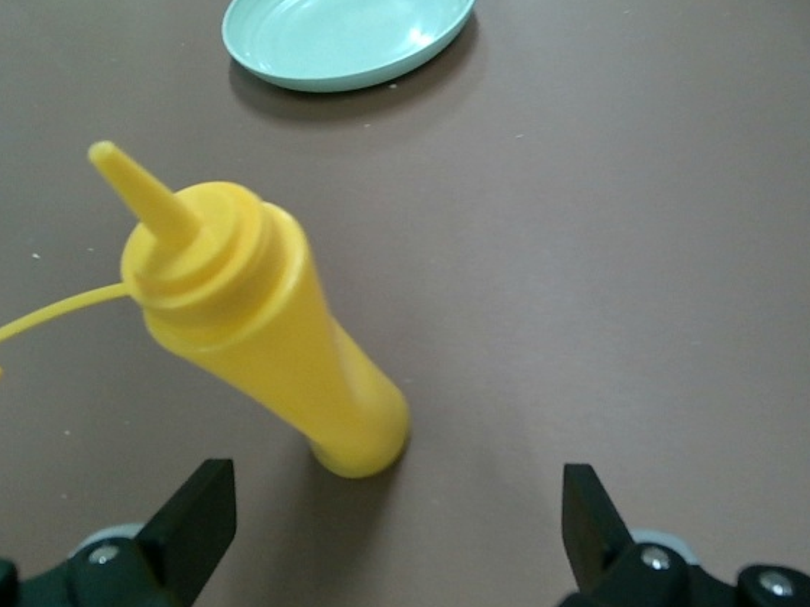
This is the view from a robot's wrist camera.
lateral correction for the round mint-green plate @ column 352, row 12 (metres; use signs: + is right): -0.06
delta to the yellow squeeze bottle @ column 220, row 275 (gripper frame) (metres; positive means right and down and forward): [-0.04, -0.06, -0.02]
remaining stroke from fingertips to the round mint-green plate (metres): 0.31
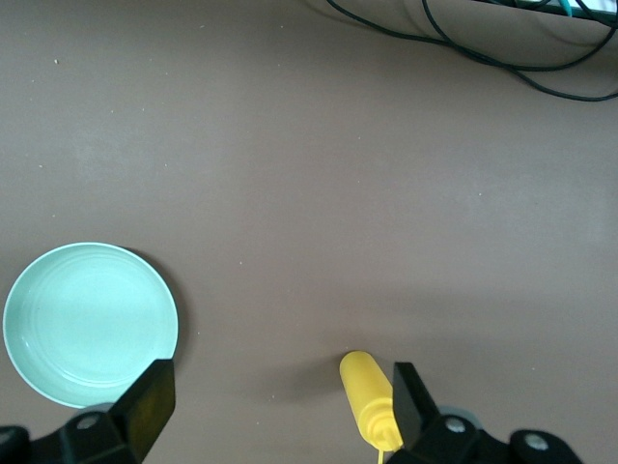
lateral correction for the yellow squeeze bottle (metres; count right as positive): 0.07
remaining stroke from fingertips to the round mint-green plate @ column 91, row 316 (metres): 0.29
